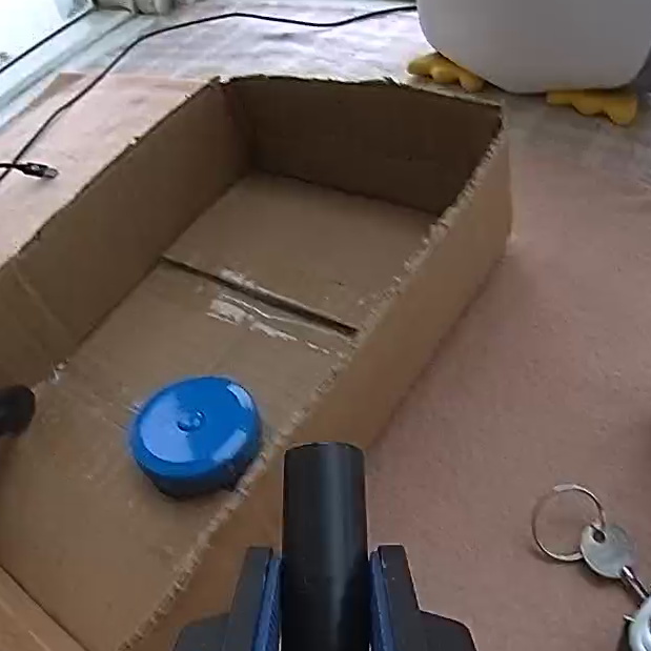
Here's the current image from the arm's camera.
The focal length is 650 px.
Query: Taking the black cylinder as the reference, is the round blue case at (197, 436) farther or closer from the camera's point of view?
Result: Farther.
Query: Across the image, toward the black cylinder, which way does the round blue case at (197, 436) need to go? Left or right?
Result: Right.
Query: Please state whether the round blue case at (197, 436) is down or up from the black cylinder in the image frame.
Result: Up.
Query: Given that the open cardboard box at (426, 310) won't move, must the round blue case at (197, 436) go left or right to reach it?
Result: Right.
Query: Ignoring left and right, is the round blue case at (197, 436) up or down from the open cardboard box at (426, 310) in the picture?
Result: Down.
